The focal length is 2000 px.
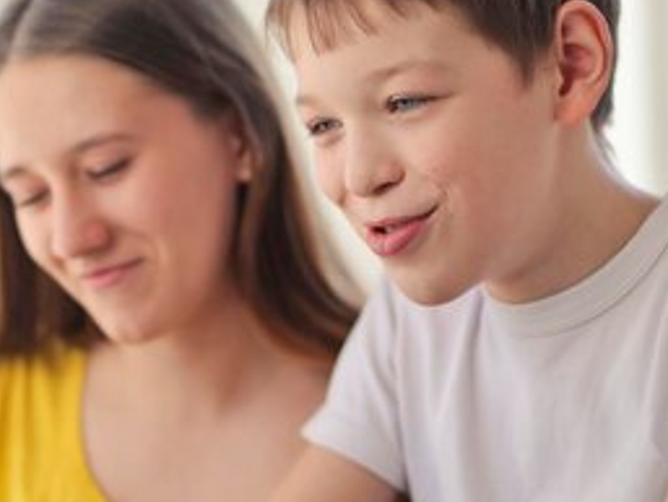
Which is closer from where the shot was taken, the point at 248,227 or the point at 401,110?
the point at 401,110

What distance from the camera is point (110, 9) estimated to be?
152 centimetres

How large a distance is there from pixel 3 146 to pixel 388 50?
49 cm

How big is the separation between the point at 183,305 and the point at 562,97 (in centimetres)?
43

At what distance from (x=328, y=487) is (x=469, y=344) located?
132mm

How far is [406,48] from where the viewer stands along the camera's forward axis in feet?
3.67

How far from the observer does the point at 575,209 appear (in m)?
1.21

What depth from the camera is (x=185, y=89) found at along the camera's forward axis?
1.52 meters

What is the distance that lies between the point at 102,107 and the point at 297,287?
8.4 inches

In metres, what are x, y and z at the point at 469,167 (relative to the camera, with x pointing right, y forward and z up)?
(0.08, 1.12, 0.05)

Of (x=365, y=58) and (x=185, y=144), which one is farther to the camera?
(x=185, y=144)

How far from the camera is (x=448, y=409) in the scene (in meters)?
1.27

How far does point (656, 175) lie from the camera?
1.81m

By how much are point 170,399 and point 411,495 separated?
29cm

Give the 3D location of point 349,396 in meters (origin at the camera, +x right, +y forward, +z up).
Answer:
(0.01, 1.34, -0.10)

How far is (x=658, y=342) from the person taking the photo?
115 centimetres

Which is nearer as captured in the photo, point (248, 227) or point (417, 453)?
point (417, 453)

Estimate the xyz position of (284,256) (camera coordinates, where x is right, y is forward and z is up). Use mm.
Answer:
(-39, 1565, -4)

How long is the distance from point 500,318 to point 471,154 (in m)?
0.17

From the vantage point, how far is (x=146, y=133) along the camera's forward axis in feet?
4.88

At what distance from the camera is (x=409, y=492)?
136cm
